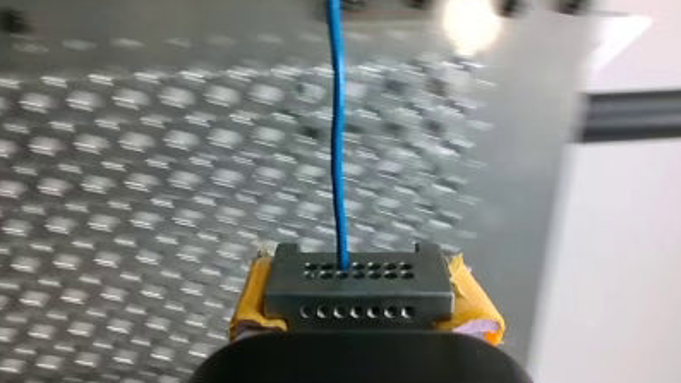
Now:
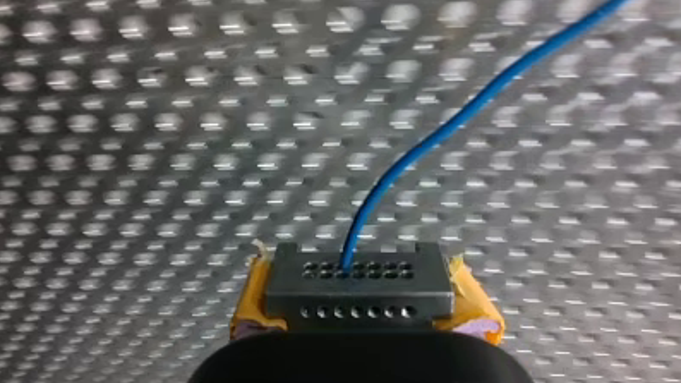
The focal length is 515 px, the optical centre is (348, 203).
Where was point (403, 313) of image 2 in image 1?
moved
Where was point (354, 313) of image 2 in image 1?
moved
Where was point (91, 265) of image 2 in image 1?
out of view
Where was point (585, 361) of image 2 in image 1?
out of view
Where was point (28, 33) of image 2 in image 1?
out of view
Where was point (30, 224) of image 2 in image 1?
out of view
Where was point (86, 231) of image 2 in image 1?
out of view
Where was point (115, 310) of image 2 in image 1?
out of view
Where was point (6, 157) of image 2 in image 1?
out of view
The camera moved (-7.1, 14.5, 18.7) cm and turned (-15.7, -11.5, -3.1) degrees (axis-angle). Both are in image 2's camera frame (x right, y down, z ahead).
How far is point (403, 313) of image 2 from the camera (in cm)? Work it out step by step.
Match in image 1: it moved, so can't triangulate
Estimated depth ≈ 11.1 cm
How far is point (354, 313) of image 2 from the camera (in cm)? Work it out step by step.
Match in image 1: it moved, so can't triangulate
Estimated depth ≈ 11.1 cm
